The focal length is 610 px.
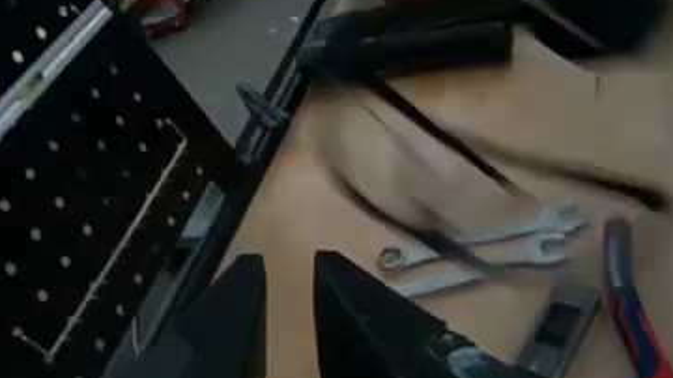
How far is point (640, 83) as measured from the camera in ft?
1.628

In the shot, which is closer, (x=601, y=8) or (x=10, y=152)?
(x=601, y=8)

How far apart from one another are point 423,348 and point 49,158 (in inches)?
17.03

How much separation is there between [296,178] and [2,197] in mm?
278

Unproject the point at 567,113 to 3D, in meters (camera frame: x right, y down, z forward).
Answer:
(0.178, -0.060, 0.506)

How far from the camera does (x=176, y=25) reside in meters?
3.346

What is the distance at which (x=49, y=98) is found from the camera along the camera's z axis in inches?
17.45

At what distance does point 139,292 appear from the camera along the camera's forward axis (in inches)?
19.43

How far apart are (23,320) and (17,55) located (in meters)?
0.199

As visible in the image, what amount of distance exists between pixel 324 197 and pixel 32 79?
277 mm

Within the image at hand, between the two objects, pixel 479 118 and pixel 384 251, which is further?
pixel 479 118

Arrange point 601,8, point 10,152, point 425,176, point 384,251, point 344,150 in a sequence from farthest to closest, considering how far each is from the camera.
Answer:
point 344,150, point 425,176, point 384,251, point 10,152, point 601,8

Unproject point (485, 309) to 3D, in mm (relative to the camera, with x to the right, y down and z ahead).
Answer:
(94, 78, 411)

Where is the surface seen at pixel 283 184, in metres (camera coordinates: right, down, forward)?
(-0.054, -0.005, 0.598)

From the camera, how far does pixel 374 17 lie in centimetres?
71.2

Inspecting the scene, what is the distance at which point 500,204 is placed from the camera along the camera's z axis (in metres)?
0.468

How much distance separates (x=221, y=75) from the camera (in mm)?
2696

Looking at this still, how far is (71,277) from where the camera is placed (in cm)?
44.0

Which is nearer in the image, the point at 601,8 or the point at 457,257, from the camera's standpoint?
the point at 601,8

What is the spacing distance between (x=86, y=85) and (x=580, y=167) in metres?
0.384

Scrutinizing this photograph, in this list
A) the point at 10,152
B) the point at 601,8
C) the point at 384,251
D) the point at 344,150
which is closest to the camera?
the point at 601,8

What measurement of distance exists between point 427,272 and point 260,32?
8.397ft

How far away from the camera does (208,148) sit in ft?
1.924
